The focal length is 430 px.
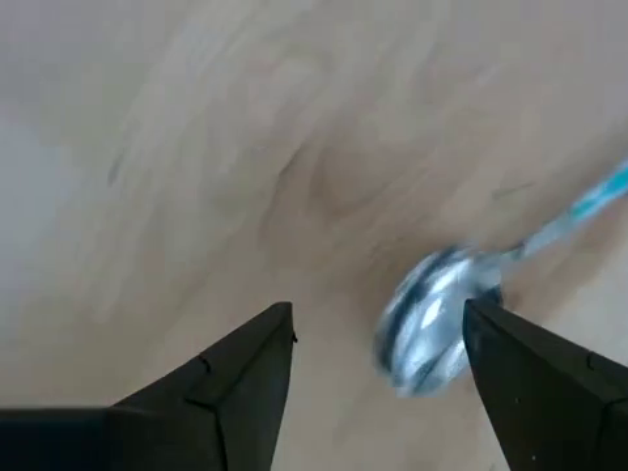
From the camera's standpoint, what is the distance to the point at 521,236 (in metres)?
0.139

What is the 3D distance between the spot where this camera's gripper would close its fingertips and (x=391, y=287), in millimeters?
32

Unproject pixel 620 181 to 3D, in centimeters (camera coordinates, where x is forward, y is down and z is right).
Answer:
(13.8, -1.9, 10.5)

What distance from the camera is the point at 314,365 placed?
0.467 ft

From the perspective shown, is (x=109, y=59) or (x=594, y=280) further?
(x=594, y=280)

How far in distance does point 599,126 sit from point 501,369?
0.100 metres

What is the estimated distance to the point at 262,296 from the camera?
137 mm

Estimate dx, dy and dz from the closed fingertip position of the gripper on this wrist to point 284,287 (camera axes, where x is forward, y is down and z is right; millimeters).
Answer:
(28, -4, -25)

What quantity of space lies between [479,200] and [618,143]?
5.2 cm

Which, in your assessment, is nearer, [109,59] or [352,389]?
[109,59]

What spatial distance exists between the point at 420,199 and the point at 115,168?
93mm

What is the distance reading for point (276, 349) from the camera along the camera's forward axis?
0.087 meters

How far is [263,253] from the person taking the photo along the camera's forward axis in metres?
0.134

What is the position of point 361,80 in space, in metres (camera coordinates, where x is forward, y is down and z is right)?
(0.127, -0.047, 0.014)

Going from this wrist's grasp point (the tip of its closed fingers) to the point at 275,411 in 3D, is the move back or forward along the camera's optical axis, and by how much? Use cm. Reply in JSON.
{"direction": "back", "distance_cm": 2.1}

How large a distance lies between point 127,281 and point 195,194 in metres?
0.035

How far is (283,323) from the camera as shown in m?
0.092

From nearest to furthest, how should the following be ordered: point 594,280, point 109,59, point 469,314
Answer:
point 469,314, point 109,59, point 594,280

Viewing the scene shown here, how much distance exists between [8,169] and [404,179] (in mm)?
117

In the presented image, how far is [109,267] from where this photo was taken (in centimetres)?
13.2

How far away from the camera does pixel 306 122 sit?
12.8 cm

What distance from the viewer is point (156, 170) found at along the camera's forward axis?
128 millimetres

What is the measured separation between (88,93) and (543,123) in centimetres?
13.9

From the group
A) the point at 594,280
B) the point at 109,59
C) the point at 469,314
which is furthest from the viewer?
the point at 594,280

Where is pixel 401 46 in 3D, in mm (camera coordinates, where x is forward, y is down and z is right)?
(126, -57, 26)

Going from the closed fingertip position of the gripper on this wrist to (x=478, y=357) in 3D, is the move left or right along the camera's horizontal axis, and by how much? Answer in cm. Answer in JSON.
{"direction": "right", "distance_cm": 2.1}
